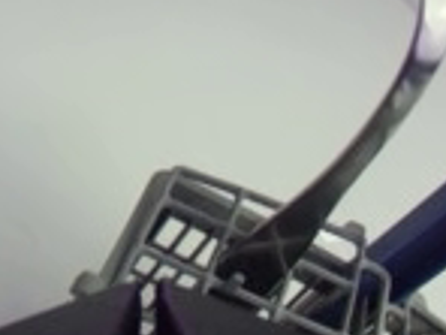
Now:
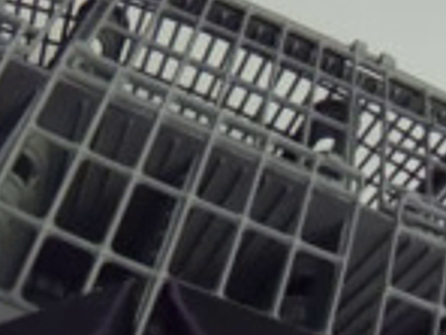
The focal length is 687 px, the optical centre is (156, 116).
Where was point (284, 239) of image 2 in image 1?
out of view
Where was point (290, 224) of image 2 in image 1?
out of view
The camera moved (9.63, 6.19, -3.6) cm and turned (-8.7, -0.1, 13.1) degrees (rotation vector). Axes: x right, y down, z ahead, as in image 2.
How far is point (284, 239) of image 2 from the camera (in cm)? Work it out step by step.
Same point in image 1: out of view, so can't triangulate
Depth by eye ~ 17.0 cm
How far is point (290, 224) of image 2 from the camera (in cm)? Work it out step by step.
Same point in image 1: out of view, so can't triangulate
Depth by eye ~ 17.9 cm
